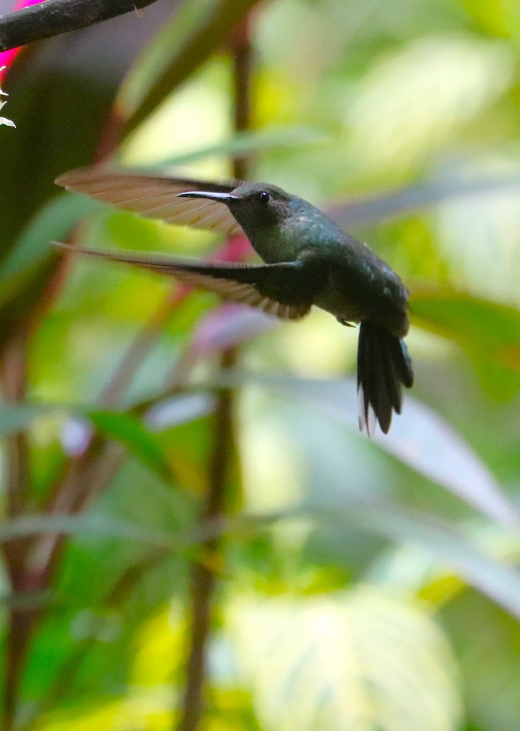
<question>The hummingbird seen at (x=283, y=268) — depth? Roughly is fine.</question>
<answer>359 mm</answer>
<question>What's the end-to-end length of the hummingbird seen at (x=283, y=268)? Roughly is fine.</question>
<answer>105 mm</answer>
